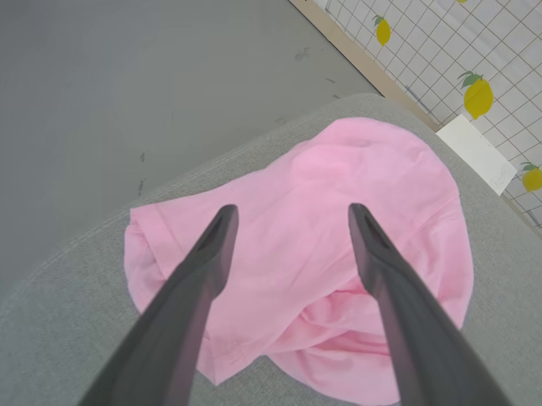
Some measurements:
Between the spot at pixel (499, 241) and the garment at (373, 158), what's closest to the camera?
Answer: garment at (373, 158)
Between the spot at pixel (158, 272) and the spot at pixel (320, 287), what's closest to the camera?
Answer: spot at pixel (320, 287)
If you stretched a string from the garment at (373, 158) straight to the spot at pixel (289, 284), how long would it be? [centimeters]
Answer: 13.6
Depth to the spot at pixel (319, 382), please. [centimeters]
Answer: 18.7
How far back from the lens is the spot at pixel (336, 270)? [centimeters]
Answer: 19.2
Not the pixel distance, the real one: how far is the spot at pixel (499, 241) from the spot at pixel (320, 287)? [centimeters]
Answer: 24.8
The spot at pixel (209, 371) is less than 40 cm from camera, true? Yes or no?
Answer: Yes
